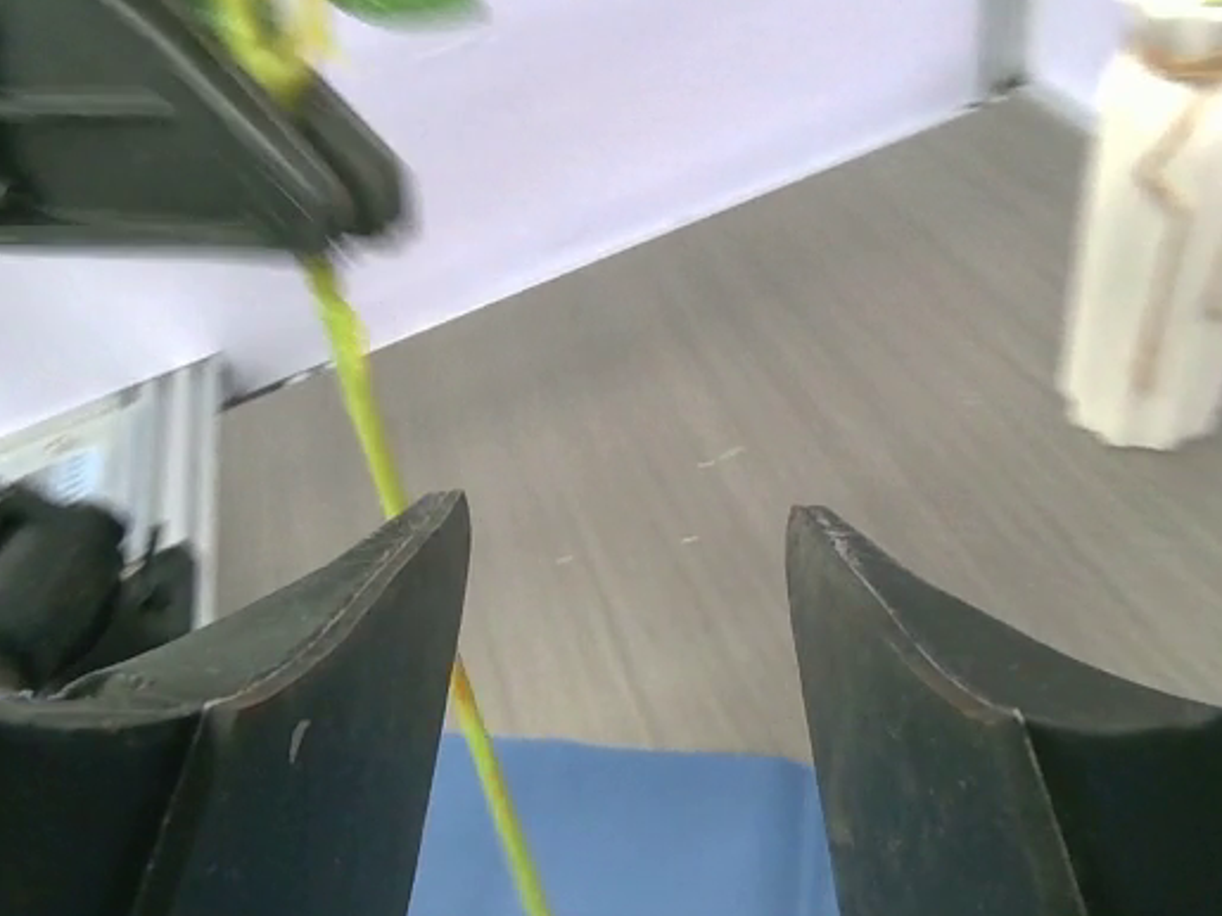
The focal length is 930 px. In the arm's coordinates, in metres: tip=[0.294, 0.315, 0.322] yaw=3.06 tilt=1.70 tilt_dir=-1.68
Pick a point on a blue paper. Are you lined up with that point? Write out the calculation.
Blue paper: at (686, 867)
Going straight down, the gripper lands: below the picture
Error right in the picture ≈ -0.037 m
Error up in the picture ≈ 0.064 m
Picture right, in the arm's axes = (cos(yaw), sin(yaw)) = (cos(3.06), sin(3.06)) = (-0.997, 0.082)
Picture up, in the arm's axes = (-sin(yaw), cos(yaw)) = (-0.082, -0.997)
Move = error right × picture right + error up × picture up = -0.037 × (-0.997, 0.082) + 0.064 × (-0.082, -0.997) = (0.032, -0.067) m
Goal = tip + move = (0.294, 0.315) + (0.032, -0.067) = (0.326, 0.248) m
Length of the move = √(0.032² + (-0.067)²) = 0.074 m
Lined up (within 0.02 m)? 0.074 ≥ 0.02, so no
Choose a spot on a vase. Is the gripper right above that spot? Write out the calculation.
Vase: at (1208, 81)
Going straight down, the gripper lands: below the picture
Error right in the picture ≈ 0.211 m
Error up in the picture ≈ 0.250 m
Picture right, in the arm's axes = (cos(yaw), sin(yaw)) = (cos(3.06), sin(3.06)) = (-0.997, 0.082)
Picture up, in the arm's axes = (-sin(yaw), cos(yaw)) = (-0.082, -0.997)
Move = error right × picture right + error up × picture up = 0.211 × (-0.997, 0.082) + 0.250 × (-0.082, -0.997) = (-0.231, -0.232) m
Goal = tip + move = (0.294, 0.315) + (-0.231, -0.232) = (0.063, 0.083) m
Length of the move = √((-0.231)² + (-0.232)²) = 0.327 m
Lined up (within 0.02 m)? 0.327 ≥ 0.02, so no
